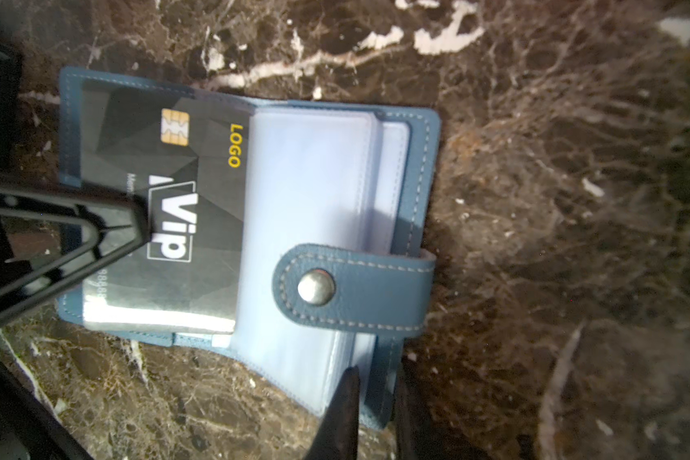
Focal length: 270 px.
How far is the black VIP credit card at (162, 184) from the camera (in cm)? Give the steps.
Actual size ≈ 8.7 cm
Opposite edges: (156, 330), (166, 89)
Size in pixels = √((166 − 156)² + (330 − 89)²) = 241 px
Distance = focal length × actual size ÷ size in pixels = 270 × 8.7 ÷ 241 = 9.7 cm
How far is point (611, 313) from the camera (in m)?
0.075
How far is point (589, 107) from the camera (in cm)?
7.5
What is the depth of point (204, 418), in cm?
13.3
